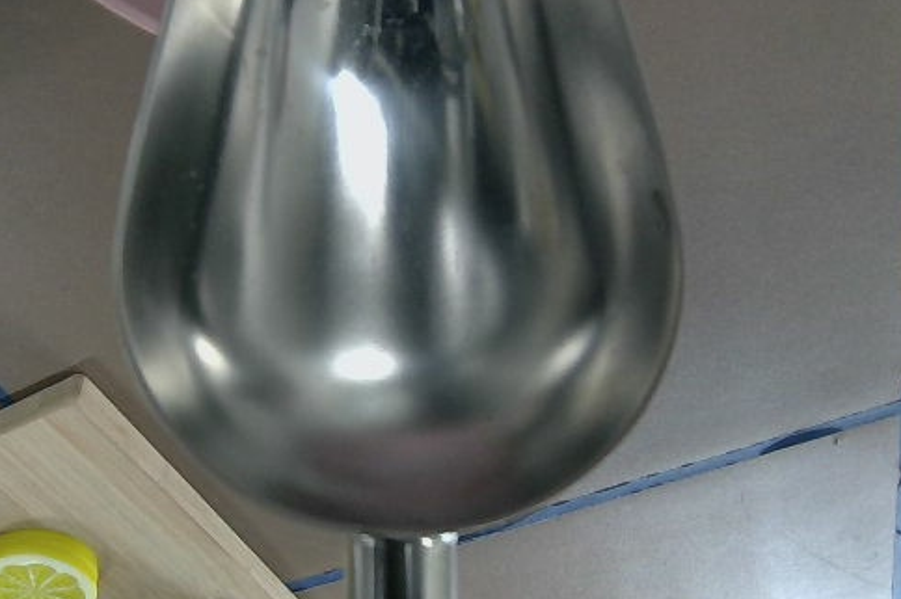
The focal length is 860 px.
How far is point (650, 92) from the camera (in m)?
0.314
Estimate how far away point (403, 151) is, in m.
0.092
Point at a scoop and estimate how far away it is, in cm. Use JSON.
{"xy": [401, 248], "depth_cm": 9.3}
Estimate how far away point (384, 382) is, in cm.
9.5
